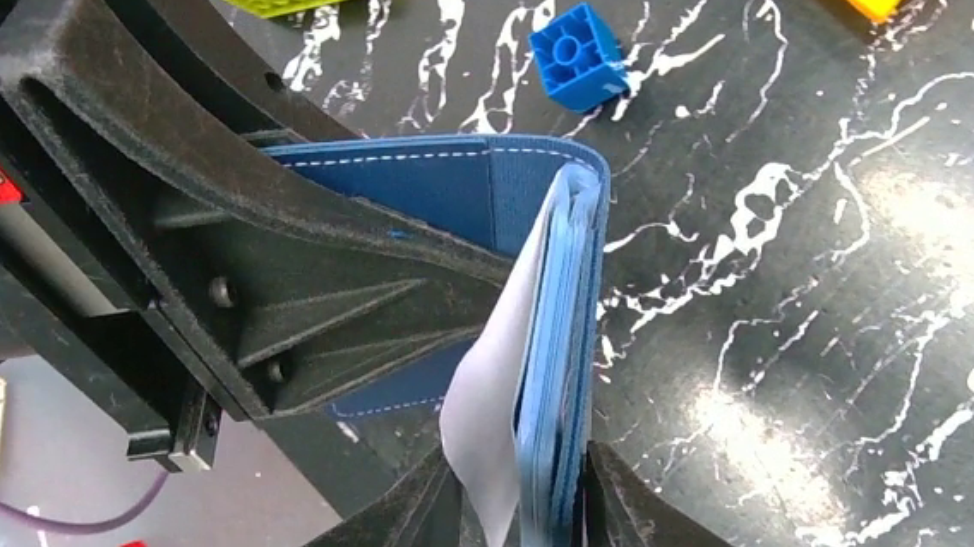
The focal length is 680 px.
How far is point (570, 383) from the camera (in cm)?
13.0
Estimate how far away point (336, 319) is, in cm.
15.9
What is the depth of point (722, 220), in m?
0.33
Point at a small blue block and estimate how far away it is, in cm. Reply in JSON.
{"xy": [580, 60], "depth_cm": 31.8}
